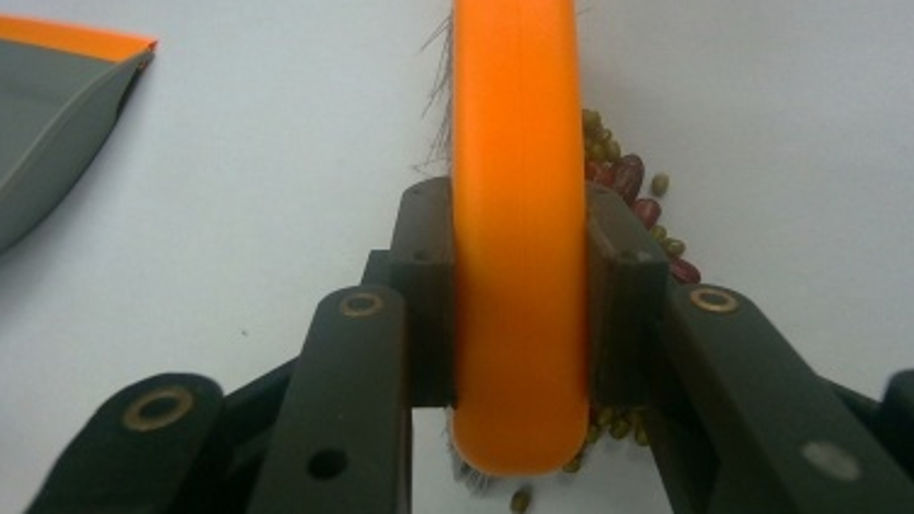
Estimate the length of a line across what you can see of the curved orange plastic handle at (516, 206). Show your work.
Actual size ≈ 2.2 cm
Edge pixels: (454, 206), (583, 206)
Apparent size = 583 - 454 = 129 px
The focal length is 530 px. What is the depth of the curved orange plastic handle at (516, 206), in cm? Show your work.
Depth = focal length * actual size / apparent size = 530 * 2.2 / 129 = 9.0 cm
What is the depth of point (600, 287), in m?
0.081
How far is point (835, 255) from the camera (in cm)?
11.9
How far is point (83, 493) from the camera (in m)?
0.048
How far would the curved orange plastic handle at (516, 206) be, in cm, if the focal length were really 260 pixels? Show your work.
Depth = focal length * actual size / apparent size = 260 * 2.2 / 129 = 4.4 cm
